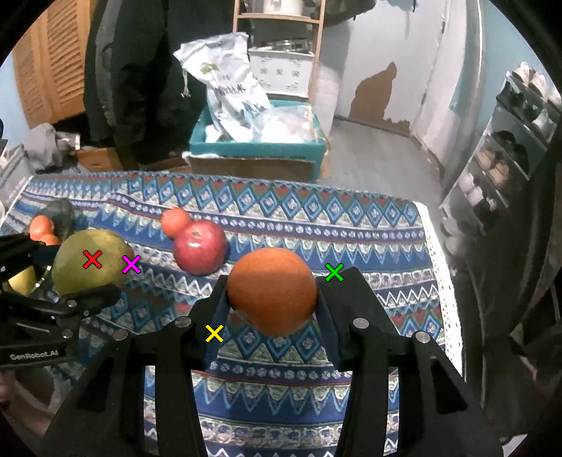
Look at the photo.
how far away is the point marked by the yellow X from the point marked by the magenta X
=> 12.9 centimetres
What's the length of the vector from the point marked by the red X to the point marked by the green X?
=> 28.4 centimetres
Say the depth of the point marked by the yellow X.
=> 7.6 centimetres
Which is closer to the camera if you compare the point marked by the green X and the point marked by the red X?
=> The point marked by the red X
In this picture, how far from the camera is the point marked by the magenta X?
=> 15.8 centimetres
